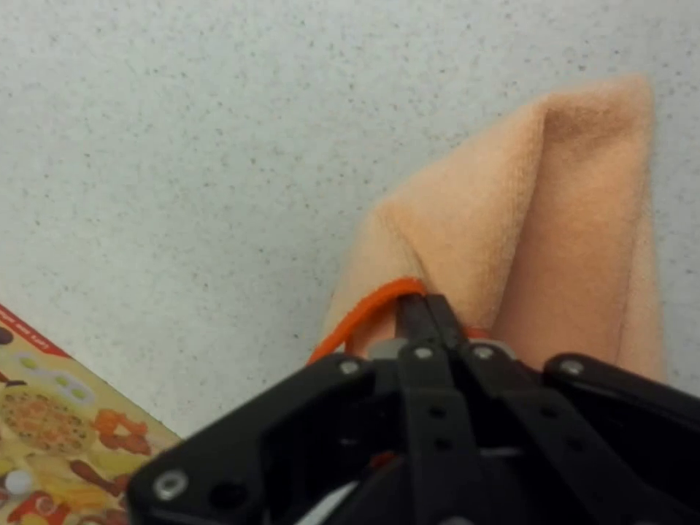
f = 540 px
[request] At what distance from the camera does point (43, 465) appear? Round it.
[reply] The depth is 0.25 m.
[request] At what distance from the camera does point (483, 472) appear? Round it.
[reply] The depth is 0.08 m.
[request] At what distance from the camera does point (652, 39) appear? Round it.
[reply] The depth is 0.21 m.
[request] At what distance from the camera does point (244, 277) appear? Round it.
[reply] The depth is 0.28 m.
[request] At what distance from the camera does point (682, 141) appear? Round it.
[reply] The depth is 0.22 m.
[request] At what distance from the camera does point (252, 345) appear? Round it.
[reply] The depth is 0.29 m.
